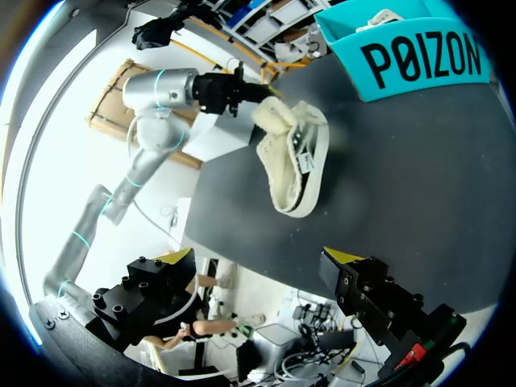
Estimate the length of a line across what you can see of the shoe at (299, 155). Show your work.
Physical size ≈ 13.6 cm
Edge pixels: (259, 160), (327, 152)
Size in the image = √((327 − 259)² + (160 − 152)²) = 68 px
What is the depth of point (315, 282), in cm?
25.2
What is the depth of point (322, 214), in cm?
29.1
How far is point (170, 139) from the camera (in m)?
0.326
